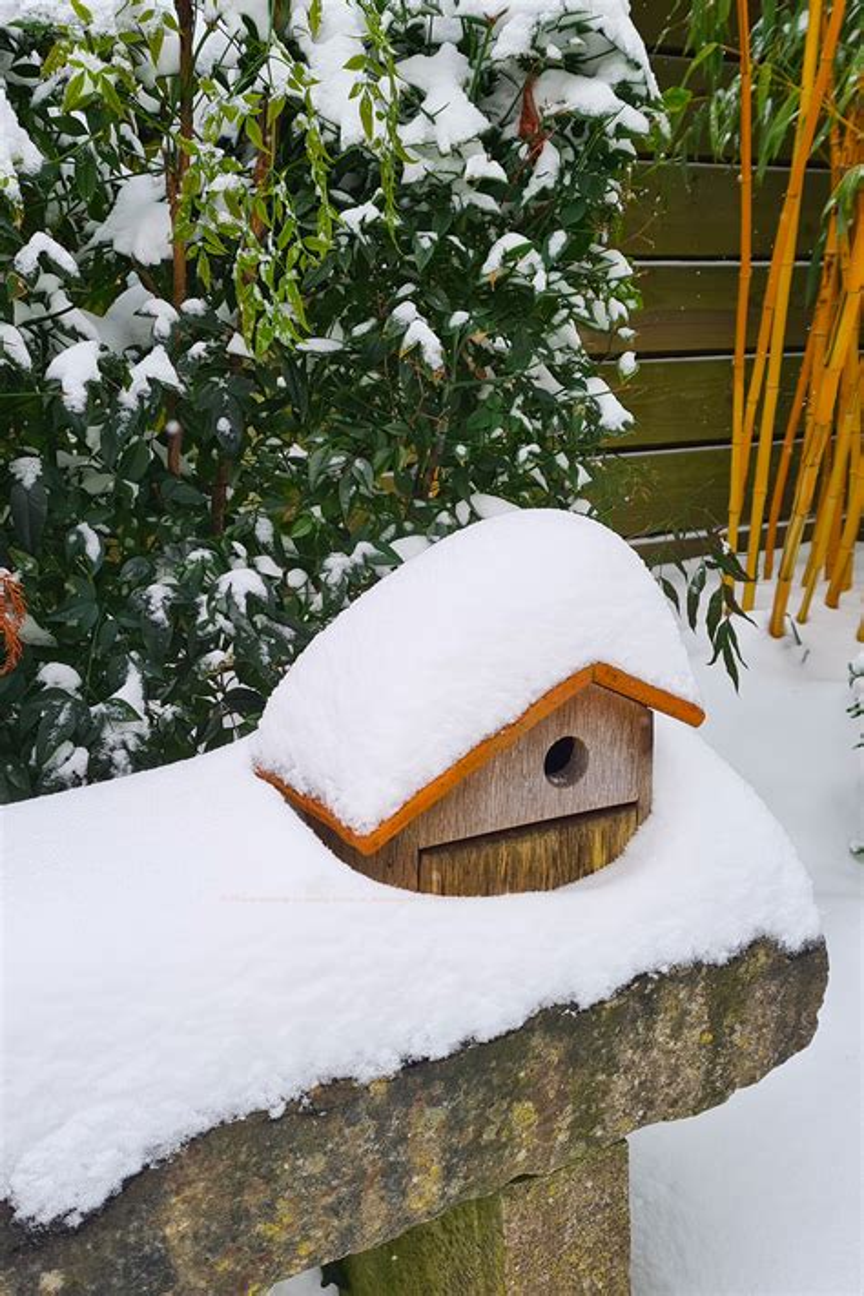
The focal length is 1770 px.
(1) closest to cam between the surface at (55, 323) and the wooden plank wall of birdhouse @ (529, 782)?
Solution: The wooden plank wall of birdhouse @ (529, 782)
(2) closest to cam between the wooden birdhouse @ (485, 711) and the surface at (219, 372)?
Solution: The wooden birdhouse @ (485, 711)
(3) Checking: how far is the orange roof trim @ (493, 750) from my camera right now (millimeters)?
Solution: Approx. 966 millimeters
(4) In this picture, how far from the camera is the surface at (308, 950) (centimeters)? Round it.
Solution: Approx. 93 centimeters
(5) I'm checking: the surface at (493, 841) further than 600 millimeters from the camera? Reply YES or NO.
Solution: YES
